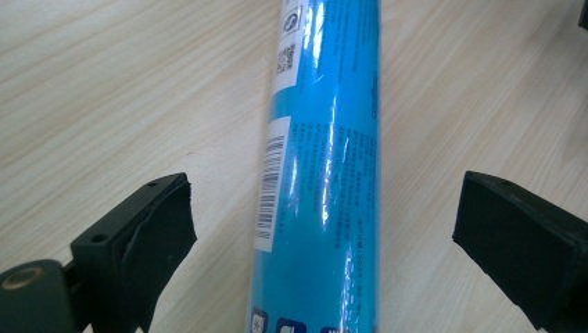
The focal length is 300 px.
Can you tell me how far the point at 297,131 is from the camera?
0.448 ft

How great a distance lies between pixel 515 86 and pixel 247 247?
24.2 cm

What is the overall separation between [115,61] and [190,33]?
4.6 centimetres

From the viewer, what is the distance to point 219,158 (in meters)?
0.173

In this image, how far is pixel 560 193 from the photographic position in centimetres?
22.5

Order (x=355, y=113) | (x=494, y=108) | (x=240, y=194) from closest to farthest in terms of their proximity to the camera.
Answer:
(x=355, y=113) → (x=240, y=194) → (x=494, y=108)

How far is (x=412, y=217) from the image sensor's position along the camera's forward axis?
19.2 centimetres

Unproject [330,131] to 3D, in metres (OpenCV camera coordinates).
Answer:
(0.016, -0.016, 0.133)

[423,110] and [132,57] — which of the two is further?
[423,110]

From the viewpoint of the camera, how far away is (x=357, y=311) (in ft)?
0.387

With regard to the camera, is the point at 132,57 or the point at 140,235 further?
the point at 132,57

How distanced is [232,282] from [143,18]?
0.163 metres

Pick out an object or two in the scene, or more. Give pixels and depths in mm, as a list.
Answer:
- blue cylinder (322, 172): 128 mm

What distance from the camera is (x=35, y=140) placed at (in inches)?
6.00

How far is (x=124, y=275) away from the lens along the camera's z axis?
0.201 feet

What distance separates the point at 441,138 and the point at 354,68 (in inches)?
4.15

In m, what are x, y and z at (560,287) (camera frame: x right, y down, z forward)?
(0.055, 0.025, 0.062)

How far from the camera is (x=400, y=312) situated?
17.6 cm
